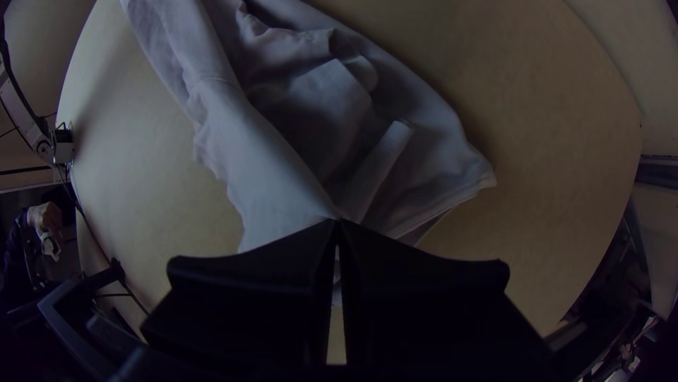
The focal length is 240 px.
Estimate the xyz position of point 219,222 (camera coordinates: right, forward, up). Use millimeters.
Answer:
(-122, 224, -63)

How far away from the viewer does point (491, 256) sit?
18.0 centimetres

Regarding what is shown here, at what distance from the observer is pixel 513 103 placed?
0.557 ft

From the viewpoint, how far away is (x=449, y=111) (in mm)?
162

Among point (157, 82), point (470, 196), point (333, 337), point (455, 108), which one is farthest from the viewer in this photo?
point (157, 82)

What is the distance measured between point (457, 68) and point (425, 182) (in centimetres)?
10.4

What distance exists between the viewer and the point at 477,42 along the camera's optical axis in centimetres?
17.1

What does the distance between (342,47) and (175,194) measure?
0.237 m

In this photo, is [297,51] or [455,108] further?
[455,108]

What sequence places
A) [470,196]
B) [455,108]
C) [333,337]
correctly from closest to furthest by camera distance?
[470,196] < [455,108] < [333,337]

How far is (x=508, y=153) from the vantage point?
0.569 feet

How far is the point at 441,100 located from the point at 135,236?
42.5cm

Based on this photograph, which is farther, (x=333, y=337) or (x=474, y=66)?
(x=333, y=337)

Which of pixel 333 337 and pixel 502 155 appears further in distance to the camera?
pixel 333 337

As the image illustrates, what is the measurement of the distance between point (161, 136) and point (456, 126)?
12.02 inches

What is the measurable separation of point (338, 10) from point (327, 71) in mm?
88

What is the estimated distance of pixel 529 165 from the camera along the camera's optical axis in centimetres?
17.0

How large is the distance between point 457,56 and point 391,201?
0.443ft

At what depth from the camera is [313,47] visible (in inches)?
6.09

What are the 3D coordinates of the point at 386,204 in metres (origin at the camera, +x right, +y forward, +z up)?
(0.034, 0.164, -0.030)

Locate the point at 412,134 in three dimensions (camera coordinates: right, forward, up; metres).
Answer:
(0.048, 0.151, 0.017)

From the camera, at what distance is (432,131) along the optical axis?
0.157m

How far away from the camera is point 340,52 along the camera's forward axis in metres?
0.163
